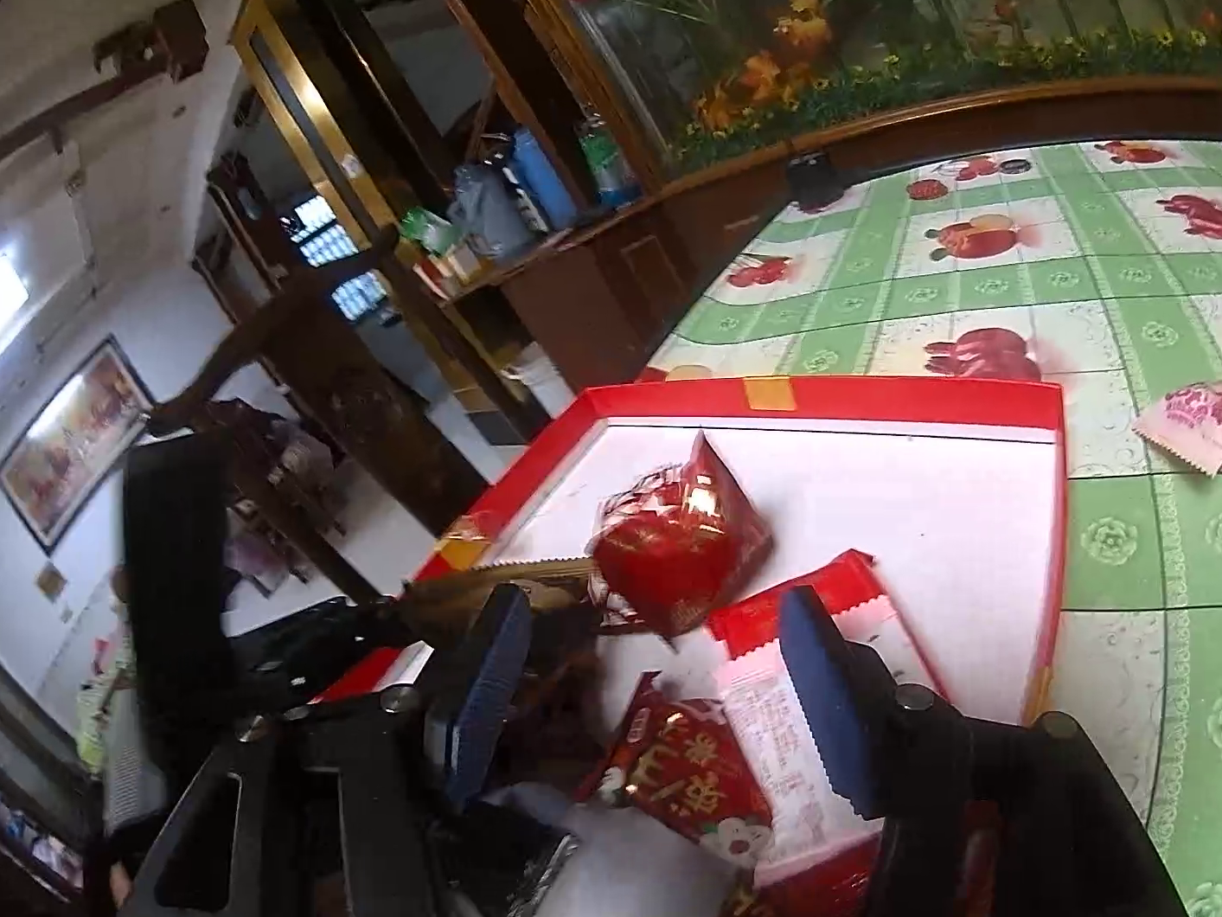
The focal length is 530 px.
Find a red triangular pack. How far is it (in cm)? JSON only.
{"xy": [679, 553], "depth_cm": 16.8}
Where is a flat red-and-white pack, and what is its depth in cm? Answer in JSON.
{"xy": [775, 722], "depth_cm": 11.7}
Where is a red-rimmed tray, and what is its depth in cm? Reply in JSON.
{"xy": [895, 388], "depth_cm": 20.2}
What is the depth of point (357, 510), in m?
2.86
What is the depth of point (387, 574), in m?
2.06
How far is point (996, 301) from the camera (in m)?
0.25
